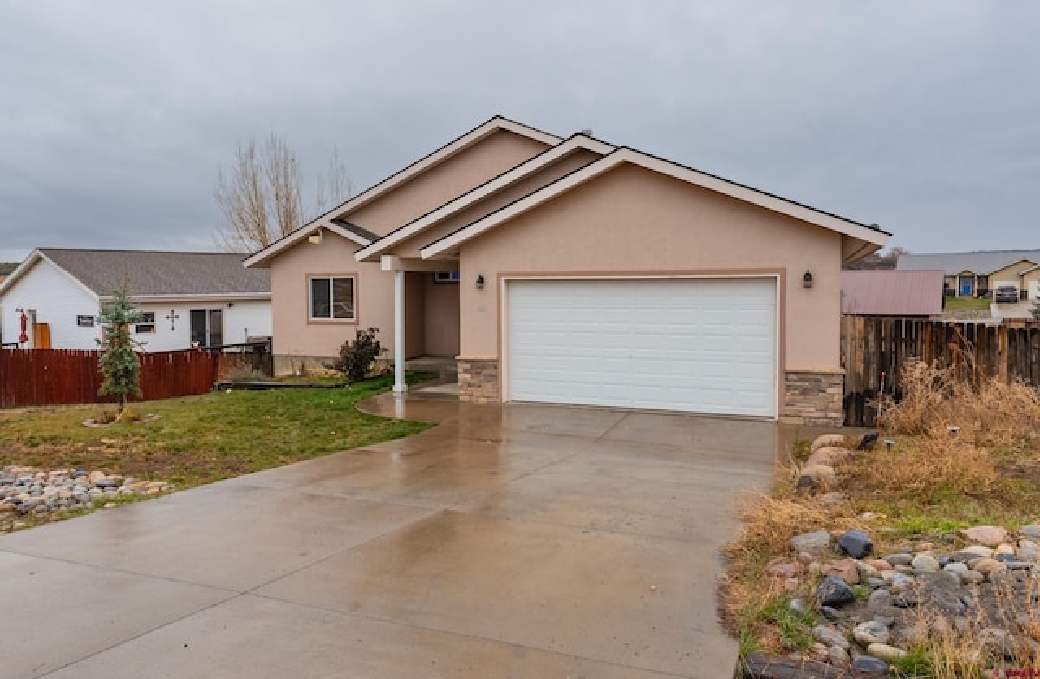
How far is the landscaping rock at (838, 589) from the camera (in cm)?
471.9
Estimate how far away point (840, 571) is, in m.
5.148
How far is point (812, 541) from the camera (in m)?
5.832
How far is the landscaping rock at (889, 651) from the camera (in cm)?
403.3
